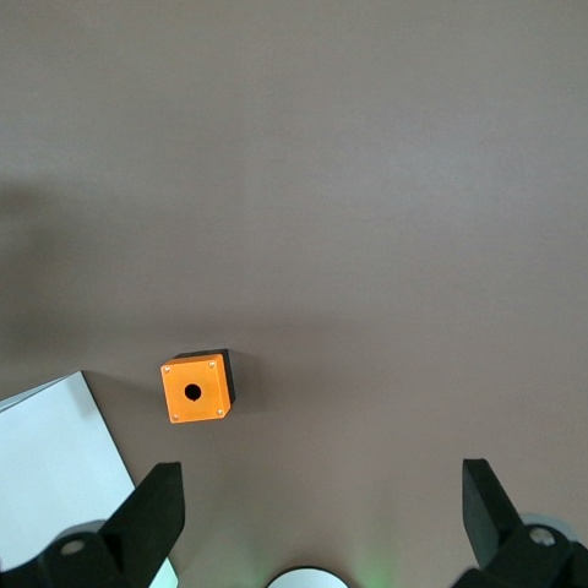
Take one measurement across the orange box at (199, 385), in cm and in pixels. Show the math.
True span: about 8.6 cm
Opposite edges: (164, 390), (232, 382)
Span in the image = sqrt((232 - 164)^2 + (390 - 382)^2) = 68 px
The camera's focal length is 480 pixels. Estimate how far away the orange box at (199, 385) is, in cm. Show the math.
Distance = focal length * true span / span in the image = 480 * 8.6 / 68 = 60.7 cm
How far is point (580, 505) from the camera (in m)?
0.692
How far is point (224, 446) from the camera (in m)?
0.679
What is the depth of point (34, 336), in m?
0.656
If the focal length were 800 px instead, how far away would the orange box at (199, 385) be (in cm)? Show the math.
Distance = focal length * true span / span in the image = 800 * 8.6 / 68 = 101.2 cm
